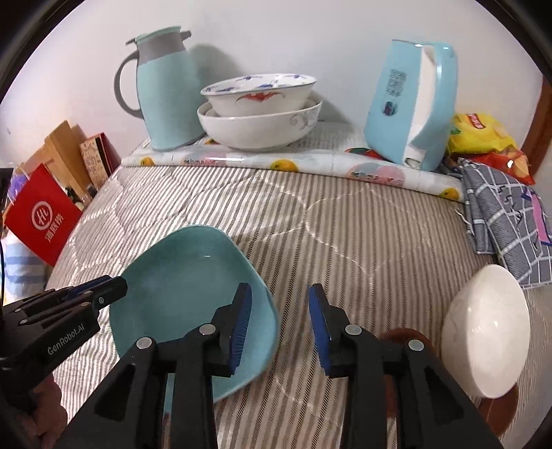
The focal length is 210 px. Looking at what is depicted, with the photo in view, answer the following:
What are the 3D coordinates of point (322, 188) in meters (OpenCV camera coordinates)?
(0.053, -0.060, 0.261)

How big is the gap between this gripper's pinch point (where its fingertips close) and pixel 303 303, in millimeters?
59

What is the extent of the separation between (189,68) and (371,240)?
39.5 cm

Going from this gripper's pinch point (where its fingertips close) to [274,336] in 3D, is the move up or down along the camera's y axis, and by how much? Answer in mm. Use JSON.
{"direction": "down", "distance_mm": 29}

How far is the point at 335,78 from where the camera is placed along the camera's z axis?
31.3 cm

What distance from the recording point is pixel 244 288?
4.33 inches

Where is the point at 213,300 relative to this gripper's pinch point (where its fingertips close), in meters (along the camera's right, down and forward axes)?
(-0.059, 0.019, 0.041)

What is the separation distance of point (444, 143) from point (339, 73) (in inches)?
8.96

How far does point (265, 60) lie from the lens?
0.304m

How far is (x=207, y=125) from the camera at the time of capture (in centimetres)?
25.1

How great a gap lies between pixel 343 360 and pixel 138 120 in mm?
665

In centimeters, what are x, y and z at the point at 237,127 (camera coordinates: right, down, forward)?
(-5.4, -13.5, 23.8)

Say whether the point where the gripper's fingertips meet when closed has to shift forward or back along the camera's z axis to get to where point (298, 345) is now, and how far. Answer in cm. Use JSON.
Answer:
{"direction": "forward", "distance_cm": 3.0}

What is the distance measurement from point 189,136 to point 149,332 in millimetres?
335

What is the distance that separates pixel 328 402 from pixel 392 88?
1.196 ft

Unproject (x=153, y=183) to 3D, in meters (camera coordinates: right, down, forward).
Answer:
(-0.206, -0.085, 0.293)

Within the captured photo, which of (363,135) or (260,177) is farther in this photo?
(363,135)

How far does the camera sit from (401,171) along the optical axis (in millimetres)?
239

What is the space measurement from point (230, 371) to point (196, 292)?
12.4cm

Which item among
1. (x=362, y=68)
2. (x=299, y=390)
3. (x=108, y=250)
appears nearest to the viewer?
(x=299, y=390)

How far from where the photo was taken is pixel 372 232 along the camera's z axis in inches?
8.67

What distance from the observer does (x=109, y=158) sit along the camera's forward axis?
0.534 m

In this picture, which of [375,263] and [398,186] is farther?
[398,186]

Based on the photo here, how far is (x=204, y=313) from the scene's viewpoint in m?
0.165

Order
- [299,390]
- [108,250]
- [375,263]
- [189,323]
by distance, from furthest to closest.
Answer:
[108,250] > [375,263] > [189,323] > [299,390]

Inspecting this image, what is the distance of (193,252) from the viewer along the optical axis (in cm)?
18.7

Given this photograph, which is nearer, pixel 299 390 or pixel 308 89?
pixel 299 390
